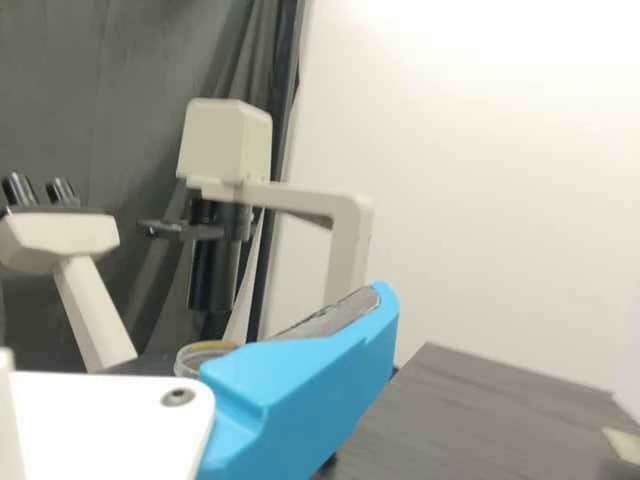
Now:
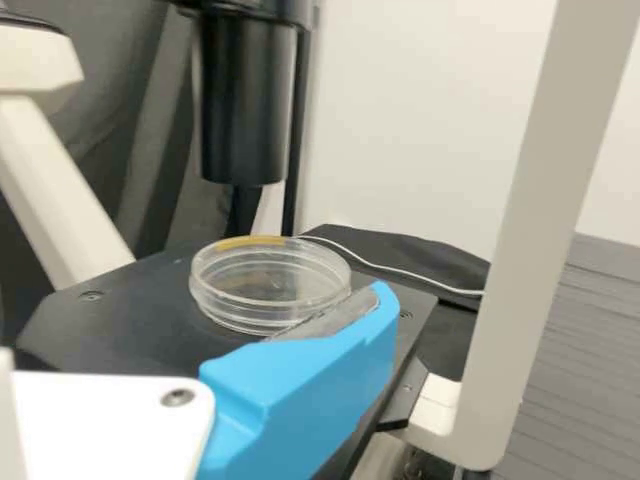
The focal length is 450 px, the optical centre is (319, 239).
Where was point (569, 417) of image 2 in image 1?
[378, 442]
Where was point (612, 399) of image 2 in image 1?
[410, 437]
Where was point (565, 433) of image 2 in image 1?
[371, 448]
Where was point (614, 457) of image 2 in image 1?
[392, 459]
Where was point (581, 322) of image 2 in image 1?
[420, 402]
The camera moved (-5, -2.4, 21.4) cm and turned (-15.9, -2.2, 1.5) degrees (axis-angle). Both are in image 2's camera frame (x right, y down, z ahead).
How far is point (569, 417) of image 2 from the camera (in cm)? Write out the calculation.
In image 1: (378, 442)
Lens distortion: small
With the camera's turn undone = (378, 442) rotated by (15.9, 2.2, -1.5) degrees = (394, 304)
Disparity in x = 394 - 569 = -175 px
Pixels from centre = 394 - 319 = 75 px
Depth = (focal length * move right - pixels from centre * move ahead) / disparity = (450 * (-5) - 75 * 21.4) / (-175) = (-2250 - 1605) / (-175) = -3855 / (-175) = 22.0 cm
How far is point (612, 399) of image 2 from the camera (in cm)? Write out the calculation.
In image 1: (410, 437)
Lens distortion: small
With the camera's turn undone = (410, 437) rotated by (15.9, 2.2, -1.5) degrees = (424, 300)
Disparity in x = 424 - 612 = -188 px
Pixels from centre = 424 - 319 = 105 px
Depth = (focal length * move right - pixels from centre * move ahead) / disparity = (450 * (-5) - 105 * 21.4) / (-188) = (-2250 - 2247) / (-188) = -4497 / (-188) = 23.9 cm
